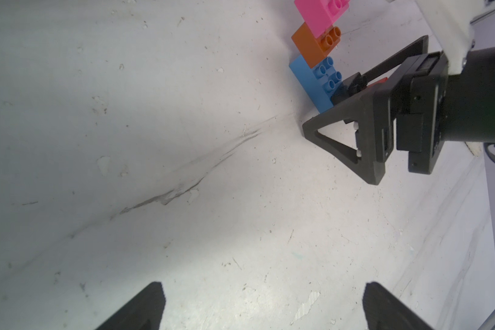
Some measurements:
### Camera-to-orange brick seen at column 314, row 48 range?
approximately 0.18 meters

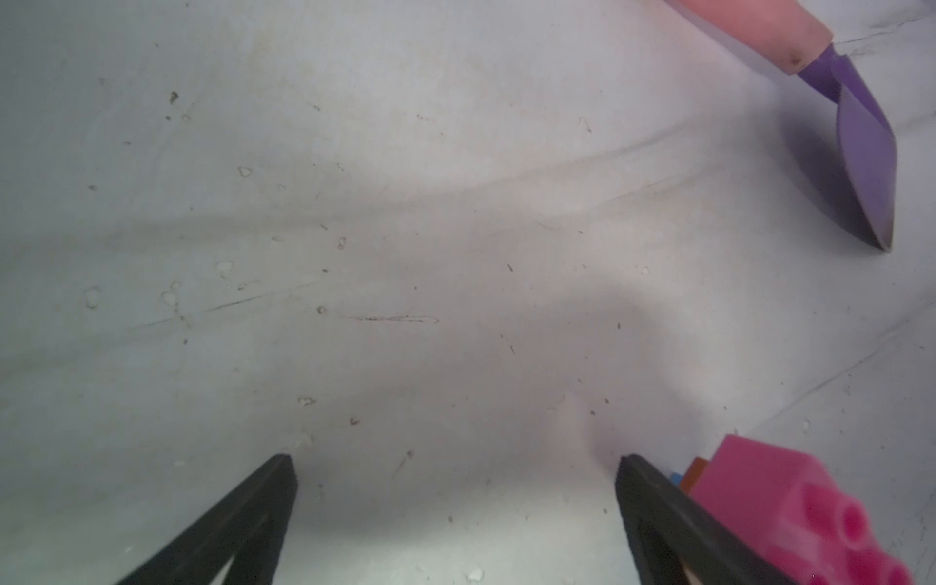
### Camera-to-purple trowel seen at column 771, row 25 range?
approximately 0.14 meters

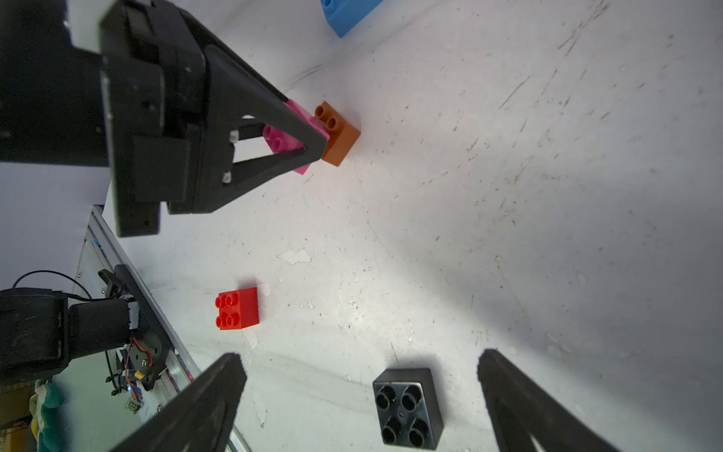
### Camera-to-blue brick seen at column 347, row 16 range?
approximately 0.20 meters

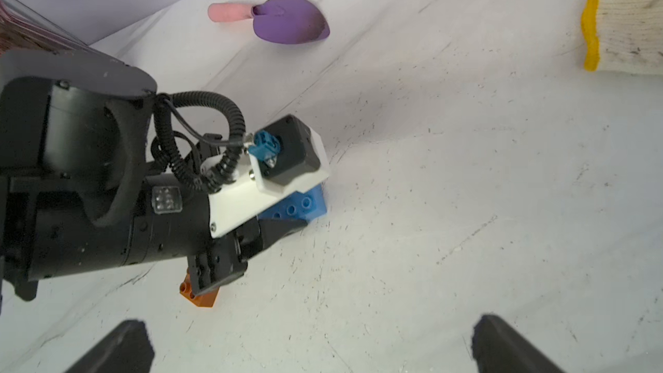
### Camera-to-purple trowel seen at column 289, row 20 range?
approximately 0.42 meters

